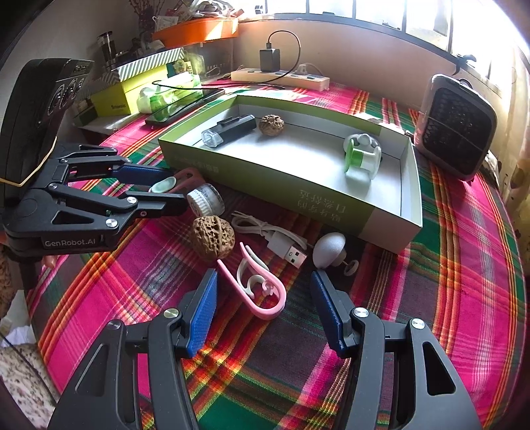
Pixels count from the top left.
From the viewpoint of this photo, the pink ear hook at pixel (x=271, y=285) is 11.5 cm away.
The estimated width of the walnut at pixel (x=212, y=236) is 2.8 cm.
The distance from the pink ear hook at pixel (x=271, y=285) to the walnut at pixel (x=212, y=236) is 4.6 cm.
